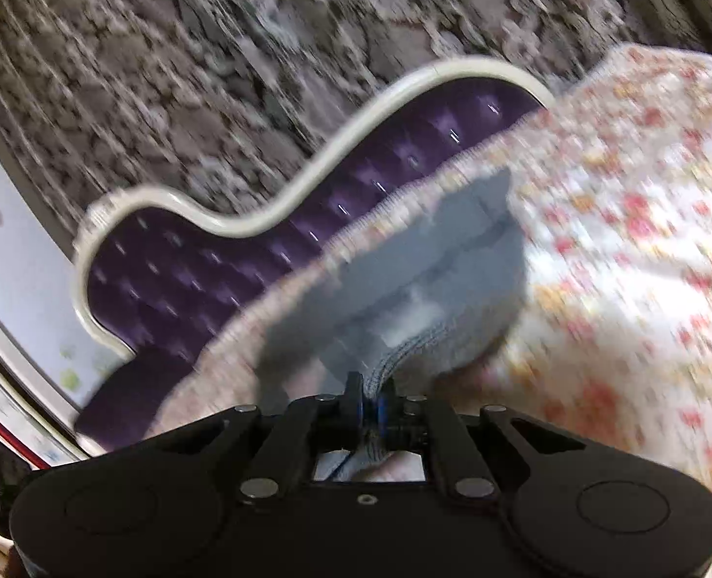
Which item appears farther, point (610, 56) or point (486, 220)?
point (610, 56)

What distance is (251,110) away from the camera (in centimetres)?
68.6

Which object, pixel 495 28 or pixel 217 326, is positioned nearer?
pixel 495 28

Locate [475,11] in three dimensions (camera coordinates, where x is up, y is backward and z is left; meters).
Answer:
(0.526, -0.513, -0.218)

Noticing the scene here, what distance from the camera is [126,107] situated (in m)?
0.723

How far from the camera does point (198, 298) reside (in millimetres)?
868

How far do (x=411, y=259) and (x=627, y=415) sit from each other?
31.3cm

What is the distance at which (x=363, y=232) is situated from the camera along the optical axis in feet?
2.201

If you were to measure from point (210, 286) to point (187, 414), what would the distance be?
360 mm

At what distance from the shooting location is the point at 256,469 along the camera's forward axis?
0.203ft

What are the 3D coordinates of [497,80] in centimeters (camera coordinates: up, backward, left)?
(39.5, -56.7, -26.1)

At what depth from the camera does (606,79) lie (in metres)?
0.436

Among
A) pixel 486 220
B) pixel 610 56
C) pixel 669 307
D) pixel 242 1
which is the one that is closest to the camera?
pixel 669 307

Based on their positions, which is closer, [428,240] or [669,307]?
[669,307]

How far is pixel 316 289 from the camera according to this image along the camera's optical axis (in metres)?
0.597

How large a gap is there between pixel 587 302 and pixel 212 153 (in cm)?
81.3

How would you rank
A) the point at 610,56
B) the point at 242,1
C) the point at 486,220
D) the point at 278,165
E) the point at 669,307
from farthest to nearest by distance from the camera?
the point at 278,165, the point at 242,1, the point at 610,56, the point at 486,220, the point at 669,307

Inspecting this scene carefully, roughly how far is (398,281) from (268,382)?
208 millimetres

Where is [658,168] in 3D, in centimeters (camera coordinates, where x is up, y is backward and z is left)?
(11.4, -23.4, -27.4)

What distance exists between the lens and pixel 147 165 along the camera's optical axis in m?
0.824

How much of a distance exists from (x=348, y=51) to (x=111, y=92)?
63.5 cm

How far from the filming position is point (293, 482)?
58mm

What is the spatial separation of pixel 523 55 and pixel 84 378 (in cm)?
135.0
